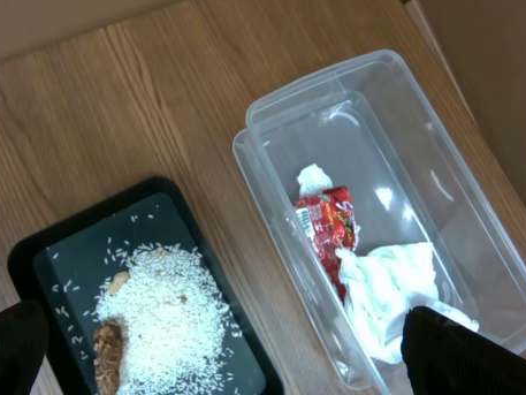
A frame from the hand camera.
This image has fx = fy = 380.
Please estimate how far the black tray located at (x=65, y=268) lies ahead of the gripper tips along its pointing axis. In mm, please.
249 millimeters

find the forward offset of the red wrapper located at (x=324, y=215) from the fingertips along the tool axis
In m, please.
0.285 meters

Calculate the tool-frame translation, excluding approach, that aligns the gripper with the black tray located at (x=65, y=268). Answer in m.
Left by 0.173 meters; down by 0.180 meters

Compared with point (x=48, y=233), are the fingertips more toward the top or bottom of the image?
Bottom

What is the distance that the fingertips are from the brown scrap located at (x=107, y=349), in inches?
13.2 inches

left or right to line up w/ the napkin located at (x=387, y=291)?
Right

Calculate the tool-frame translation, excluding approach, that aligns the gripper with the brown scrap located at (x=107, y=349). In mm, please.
Left by 122 millimeters; down by 242 millimeters

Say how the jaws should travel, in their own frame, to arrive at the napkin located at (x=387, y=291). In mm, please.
Right by 173 millimeters; down by 205 millimeters; forward by 243 millimeters

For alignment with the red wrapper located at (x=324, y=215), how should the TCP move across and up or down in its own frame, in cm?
Right by 10.6 centimeters; down by 13.5 centimeters

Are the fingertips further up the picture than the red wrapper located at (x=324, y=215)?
No

